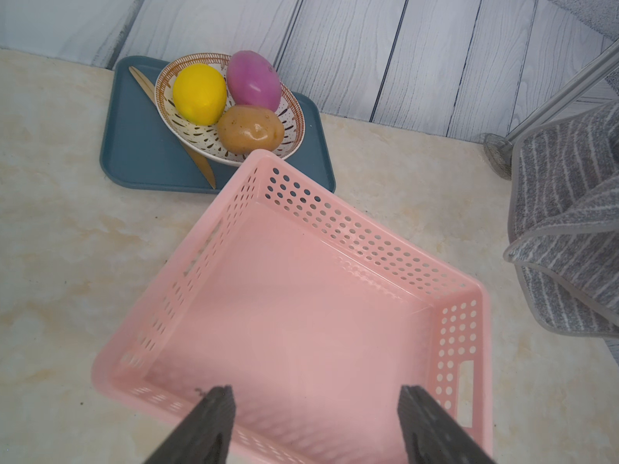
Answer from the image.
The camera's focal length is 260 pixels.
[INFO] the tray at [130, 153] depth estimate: 31.8 centimeters
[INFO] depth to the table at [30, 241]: 24.5 centimeters
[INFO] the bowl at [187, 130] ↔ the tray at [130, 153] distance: 7.3 centimeters
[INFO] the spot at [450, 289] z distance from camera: 34.4 centimeters
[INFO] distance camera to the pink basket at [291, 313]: 30.2 centimeters
